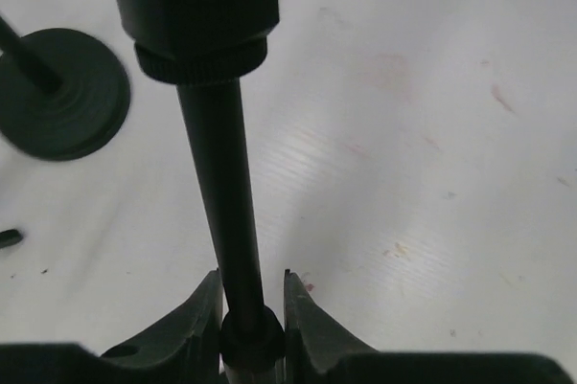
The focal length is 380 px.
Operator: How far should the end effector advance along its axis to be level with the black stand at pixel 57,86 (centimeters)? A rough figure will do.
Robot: 19cm
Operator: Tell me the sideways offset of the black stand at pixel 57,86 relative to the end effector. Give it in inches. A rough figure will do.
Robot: left: 6in
